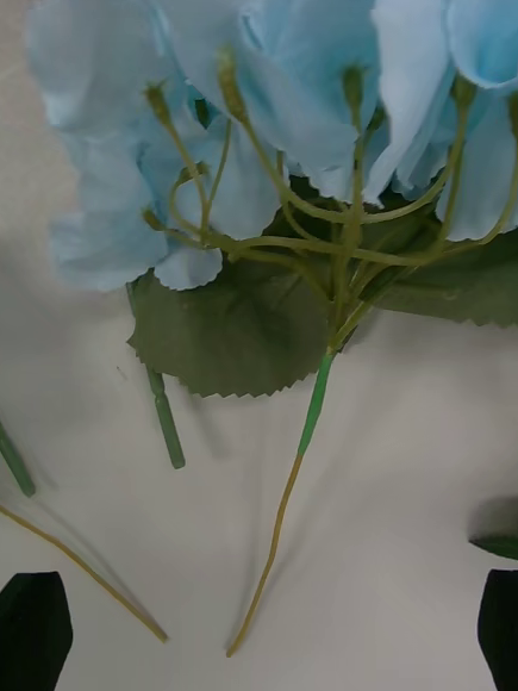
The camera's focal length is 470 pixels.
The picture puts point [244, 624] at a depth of 238 mm.
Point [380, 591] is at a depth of 217 mm.
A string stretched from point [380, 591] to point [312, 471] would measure 72 mm.
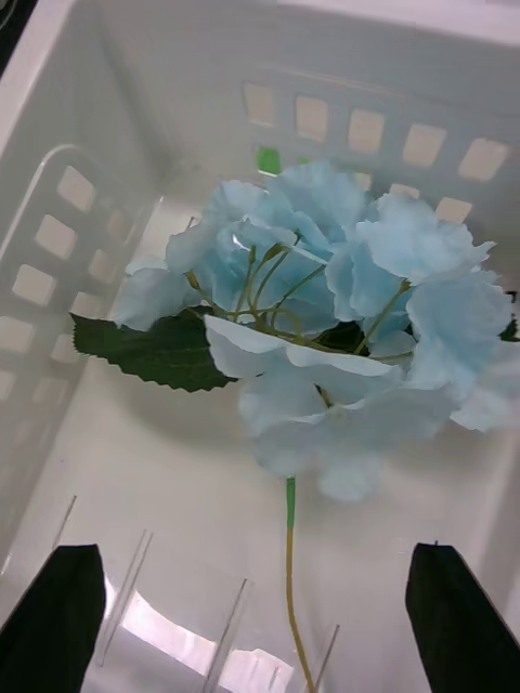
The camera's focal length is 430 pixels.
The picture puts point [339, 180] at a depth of 162 mm.
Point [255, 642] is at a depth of 216 mm.
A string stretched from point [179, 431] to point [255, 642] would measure 116 mm.
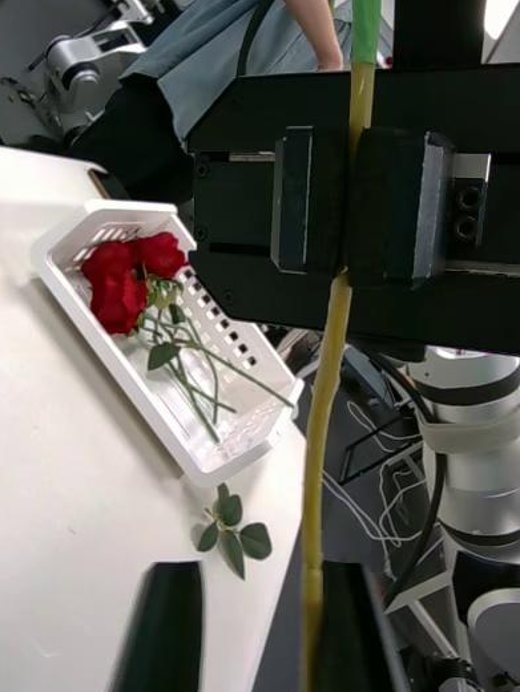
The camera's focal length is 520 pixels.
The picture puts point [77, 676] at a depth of 407 mm.
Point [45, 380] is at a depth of 557 mm.
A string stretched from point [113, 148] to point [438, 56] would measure 1324 mm.
